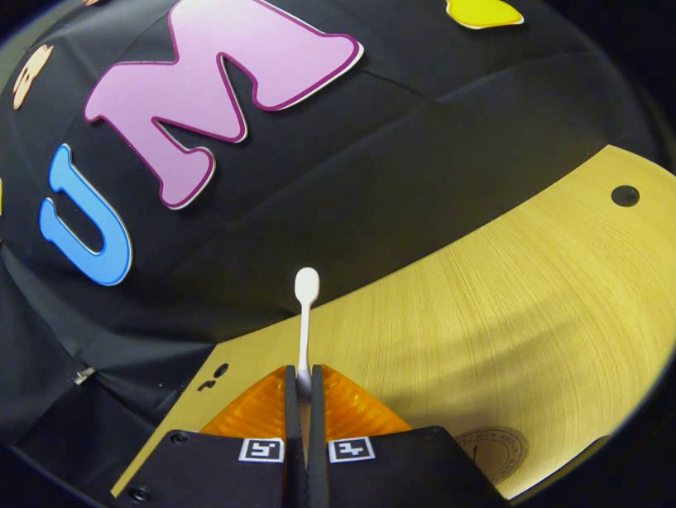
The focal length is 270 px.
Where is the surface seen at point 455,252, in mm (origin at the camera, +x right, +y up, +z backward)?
(183, 2, -387)

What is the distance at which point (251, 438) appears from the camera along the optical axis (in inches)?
2.53

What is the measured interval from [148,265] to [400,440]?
0.543 m

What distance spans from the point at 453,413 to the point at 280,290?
38.0cm

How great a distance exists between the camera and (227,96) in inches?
10.19

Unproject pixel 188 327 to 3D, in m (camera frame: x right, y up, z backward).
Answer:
(-0.375, -0.219, -0.581)

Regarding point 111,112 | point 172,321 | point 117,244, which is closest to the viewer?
point 111,112

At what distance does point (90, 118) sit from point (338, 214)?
456mm

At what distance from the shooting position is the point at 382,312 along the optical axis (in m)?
0.385

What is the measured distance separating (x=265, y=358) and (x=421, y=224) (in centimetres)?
38.8

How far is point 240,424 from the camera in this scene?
7.8 centimetres

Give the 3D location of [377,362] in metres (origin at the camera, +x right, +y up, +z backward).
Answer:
(0.053, -0.149, -0.302)

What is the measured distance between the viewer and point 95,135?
10.03 inches

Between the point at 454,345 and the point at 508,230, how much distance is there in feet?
0.680

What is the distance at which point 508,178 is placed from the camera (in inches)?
12.97

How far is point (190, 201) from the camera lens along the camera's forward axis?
351 millimetres

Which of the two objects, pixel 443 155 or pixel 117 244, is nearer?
pixel 443 155

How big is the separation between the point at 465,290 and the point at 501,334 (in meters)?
0.098

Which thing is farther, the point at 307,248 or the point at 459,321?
the point at 307,248

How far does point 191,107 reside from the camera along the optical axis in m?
0.261

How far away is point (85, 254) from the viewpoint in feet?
1.329

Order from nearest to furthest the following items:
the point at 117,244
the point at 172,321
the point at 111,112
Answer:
the point at 111,112 < the point at 117,244 < the point at 172,321

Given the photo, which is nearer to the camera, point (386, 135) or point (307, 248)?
point (386, 135)
